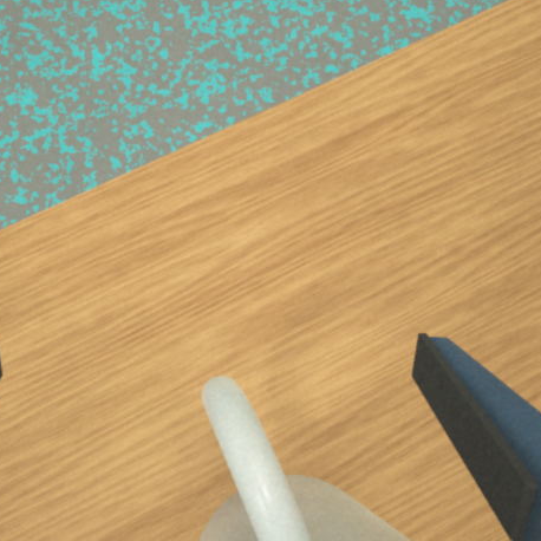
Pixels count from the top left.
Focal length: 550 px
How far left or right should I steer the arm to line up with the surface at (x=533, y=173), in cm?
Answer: 12.4 cm right
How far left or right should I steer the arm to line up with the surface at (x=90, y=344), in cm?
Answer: 4.1 cm left
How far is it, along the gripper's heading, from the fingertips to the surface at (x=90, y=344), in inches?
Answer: 3.2 in
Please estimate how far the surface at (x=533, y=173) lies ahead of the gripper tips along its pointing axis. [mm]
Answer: 120 mm
